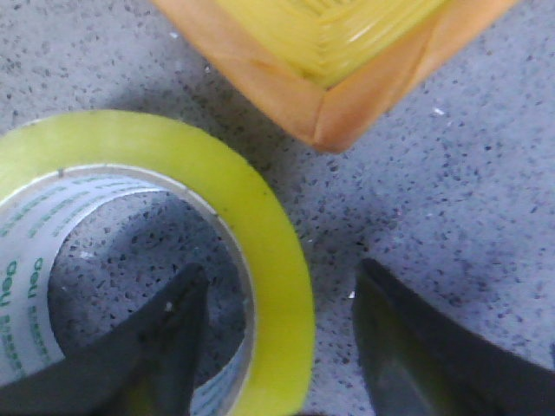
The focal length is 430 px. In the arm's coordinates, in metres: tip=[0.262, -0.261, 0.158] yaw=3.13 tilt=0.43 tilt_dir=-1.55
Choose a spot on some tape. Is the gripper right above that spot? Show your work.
Tape: at (68, 164)
Where the gripper would land: (276, 312)
Offset right in the image ≈ -0.055 m
Offset up in the image ≈ 0.038 m
Image right, in the arm's axes = (cos(yaw), sin(yaw)) = (cos(3.13), sin(3.13)) = (-1.000, 0.012)
Image up, in the arm's axes = (-sin(yaw), cos(yaw)) = (-0.012, -1.000)
Move = offset right × image right + offset up × image up = -0.055 × (-1.000, 0.012) + 0.038 × (-0.012, -1.000) = (0.055, -0.039) m
Goal = tip + move = (0.262, -0.261) + (0.055, -0.039) = (0.317, -0.300) m
Distance to move = √(0.055² + (-0.039)²) = 0.067 m
Lined up (within 0.02 m)? 0.067 ≥ 0.02, so no
